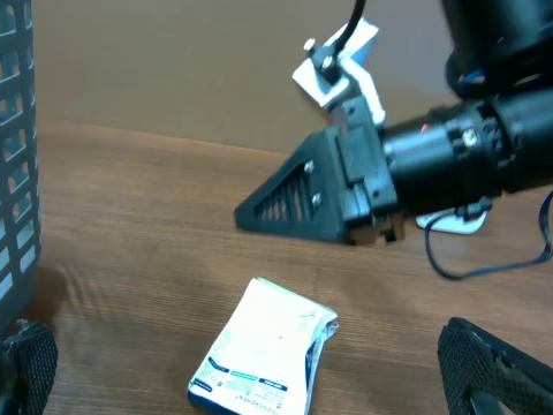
(1) Roughly how far is the point at (484, 171) from the point at (137, 243) in the actual scene?
Solution: around 31.1 centimeters
(2) Distance from the point at (176, 103) to the point at (495, 38)?
Solution: around 48.6 centimeters
(3) Find the depth of the point at (226, 321).
Solution: around 31.3 centimeters
(4) From the point at (226, 321), how far is the point at (495, 253)?
Solution: around 35.4 centimeters
(5) how about the point at (495, 253), is it farther than 27 centimeters from the camera
Answer yes or no.
Solution: yes
(6) Say the depth of the point at (176, 103).
Solution: around 58.6 centimeters
